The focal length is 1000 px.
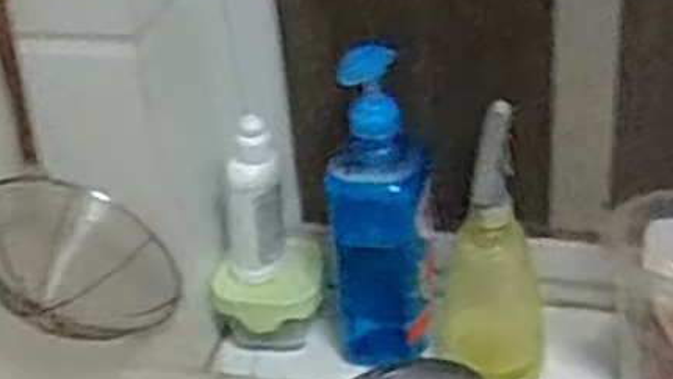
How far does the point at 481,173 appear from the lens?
28.17 inches

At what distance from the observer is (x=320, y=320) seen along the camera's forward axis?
86.6cm

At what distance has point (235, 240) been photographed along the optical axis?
32.38 inches

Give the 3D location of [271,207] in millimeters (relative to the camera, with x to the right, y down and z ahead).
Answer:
(-52, 14, 818)

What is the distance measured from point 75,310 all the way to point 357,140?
0.247 m

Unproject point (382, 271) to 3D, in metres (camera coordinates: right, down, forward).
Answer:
(0.037, 0.065, 0.788)

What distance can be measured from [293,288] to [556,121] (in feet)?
0.833

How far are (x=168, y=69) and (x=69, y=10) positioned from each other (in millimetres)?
89

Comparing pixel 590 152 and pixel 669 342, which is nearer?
pixel 669 342

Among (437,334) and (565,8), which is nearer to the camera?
(565,8)

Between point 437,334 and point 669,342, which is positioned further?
point 437,334

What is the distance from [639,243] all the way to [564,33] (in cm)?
17.4

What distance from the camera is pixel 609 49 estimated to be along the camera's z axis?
73.5 centimetres

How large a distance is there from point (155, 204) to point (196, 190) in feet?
0.149

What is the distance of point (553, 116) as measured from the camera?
0.783 meters

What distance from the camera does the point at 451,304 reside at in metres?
0.781

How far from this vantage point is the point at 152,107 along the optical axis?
0.725 meters

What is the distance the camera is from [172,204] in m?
0.786

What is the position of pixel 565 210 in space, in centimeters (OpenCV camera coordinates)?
(19.2, 1.8, 82.6)

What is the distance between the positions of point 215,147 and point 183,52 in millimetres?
90

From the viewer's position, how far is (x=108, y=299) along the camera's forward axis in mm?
770
